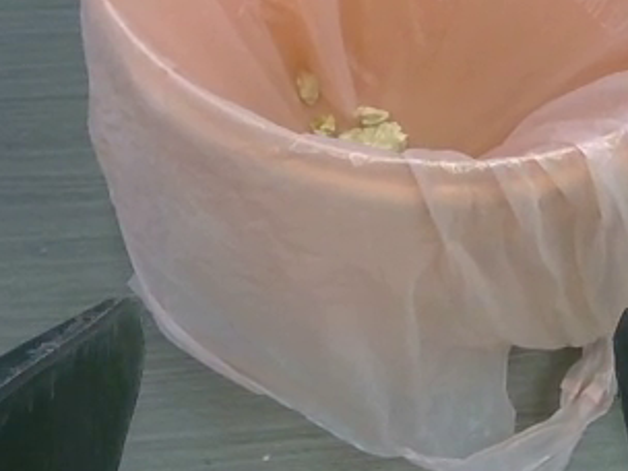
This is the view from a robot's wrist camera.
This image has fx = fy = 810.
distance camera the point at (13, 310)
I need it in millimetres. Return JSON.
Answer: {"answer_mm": 473}
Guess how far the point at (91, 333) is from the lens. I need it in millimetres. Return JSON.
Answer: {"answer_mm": 127}
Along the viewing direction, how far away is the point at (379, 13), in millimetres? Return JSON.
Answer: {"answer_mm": 434}
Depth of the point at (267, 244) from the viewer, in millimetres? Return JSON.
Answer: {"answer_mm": 263}
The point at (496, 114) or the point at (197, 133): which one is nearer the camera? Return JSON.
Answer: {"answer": "point at (197, 133)"}
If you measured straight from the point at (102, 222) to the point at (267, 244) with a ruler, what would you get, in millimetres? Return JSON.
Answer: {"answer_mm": 260}
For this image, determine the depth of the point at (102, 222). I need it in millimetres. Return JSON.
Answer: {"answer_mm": 497}
